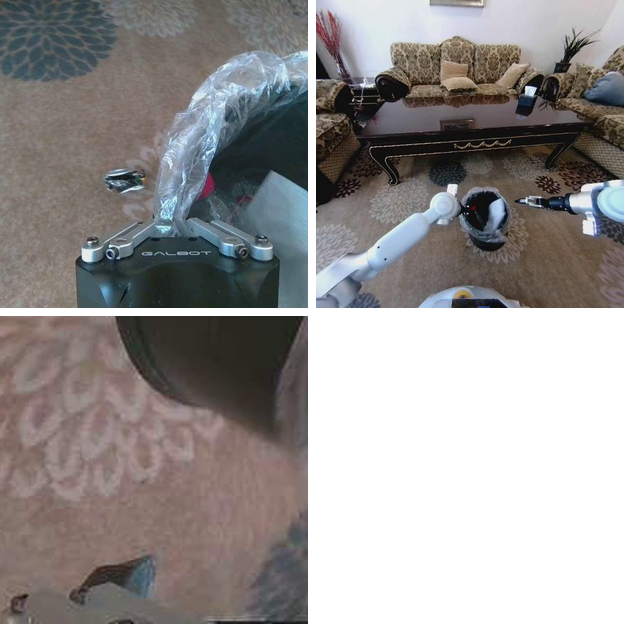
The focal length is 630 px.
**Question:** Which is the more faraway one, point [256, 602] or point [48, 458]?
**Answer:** point [256, 602]

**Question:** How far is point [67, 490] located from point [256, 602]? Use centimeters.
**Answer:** 40.9

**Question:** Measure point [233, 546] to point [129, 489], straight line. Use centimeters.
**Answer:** 20.9

